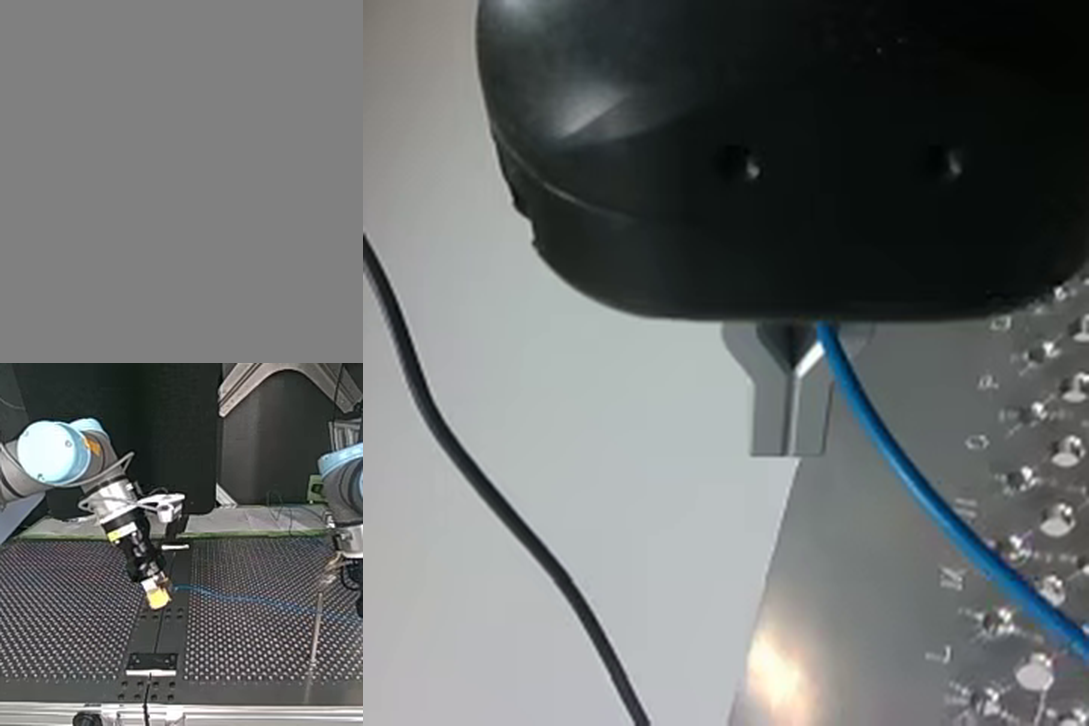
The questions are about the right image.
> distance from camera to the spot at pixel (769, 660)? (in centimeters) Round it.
24 cm
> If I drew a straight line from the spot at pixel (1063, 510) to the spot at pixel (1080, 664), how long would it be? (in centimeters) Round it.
4 cm
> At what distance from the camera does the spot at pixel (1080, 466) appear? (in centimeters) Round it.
25 cm
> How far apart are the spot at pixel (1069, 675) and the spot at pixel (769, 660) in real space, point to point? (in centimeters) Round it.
7 cm
